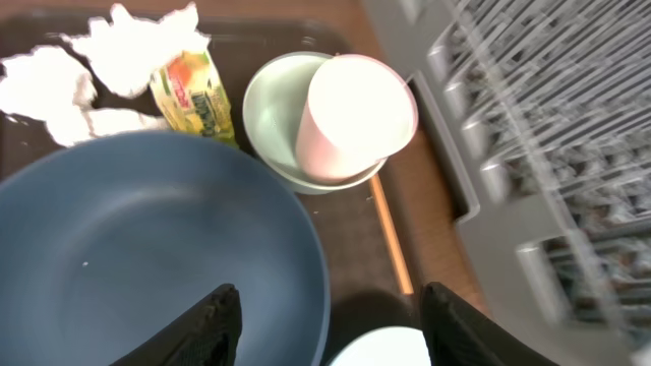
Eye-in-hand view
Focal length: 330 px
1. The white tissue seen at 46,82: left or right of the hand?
Left
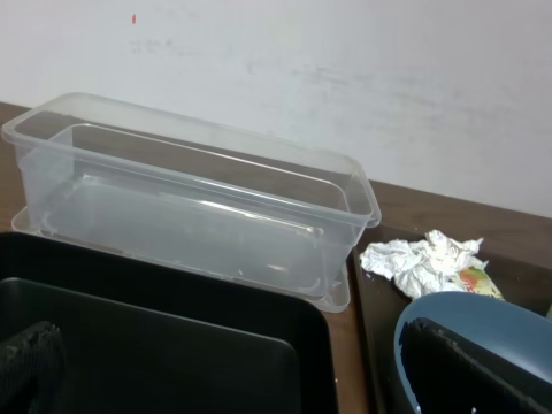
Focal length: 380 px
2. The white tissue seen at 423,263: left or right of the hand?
Right
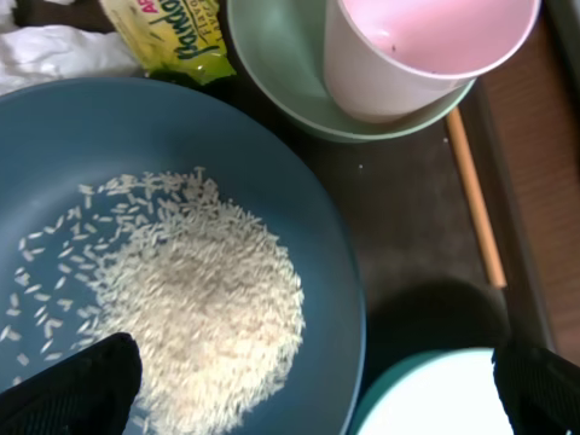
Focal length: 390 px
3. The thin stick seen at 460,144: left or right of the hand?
Right
